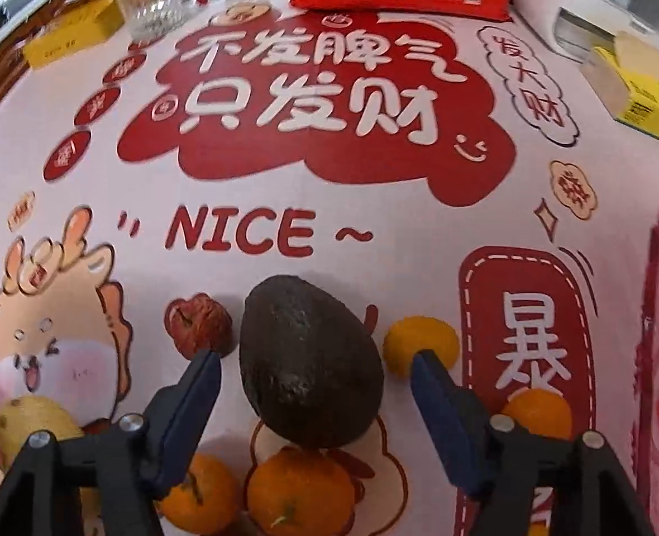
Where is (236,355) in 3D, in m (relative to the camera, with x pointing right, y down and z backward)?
(-0.047, 0.045, -0.166)

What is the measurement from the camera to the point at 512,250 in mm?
192

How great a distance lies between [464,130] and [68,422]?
1.045 ft

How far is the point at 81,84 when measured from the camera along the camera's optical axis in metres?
0.284

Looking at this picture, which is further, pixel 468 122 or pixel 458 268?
pixel 468 122

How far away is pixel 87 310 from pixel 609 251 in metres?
0.365

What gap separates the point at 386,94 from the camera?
0.816 feet

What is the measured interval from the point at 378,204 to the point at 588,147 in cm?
22.6

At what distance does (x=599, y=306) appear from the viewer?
17.6cm

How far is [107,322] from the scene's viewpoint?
0.172m

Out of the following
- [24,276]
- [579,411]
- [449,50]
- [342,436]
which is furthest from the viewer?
[449,50]

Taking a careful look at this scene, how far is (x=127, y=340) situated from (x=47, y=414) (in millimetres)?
67

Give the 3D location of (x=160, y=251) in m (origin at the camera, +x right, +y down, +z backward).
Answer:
(-0.103, -0.010, -0.191)

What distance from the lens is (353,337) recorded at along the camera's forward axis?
0.126m

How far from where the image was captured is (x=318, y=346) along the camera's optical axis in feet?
0.390

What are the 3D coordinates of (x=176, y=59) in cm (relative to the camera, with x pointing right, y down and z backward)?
(-15.8, -21.9, -28.3)

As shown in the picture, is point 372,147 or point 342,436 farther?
point 372,147

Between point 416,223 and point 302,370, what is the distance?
0.120m

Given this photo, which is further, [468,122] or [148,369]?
[468,122]

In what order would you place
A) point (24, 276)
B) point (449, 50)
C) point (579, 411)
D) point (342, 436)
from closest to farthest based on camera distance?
point (342, 436) → point (579, 411) → point (24, 276) → point (449, 50)

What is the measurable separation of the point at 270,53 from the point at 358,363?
0.964ft

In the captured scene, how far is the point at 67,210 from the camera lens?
0.206 meters

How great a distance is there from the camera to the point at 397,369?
0.151m
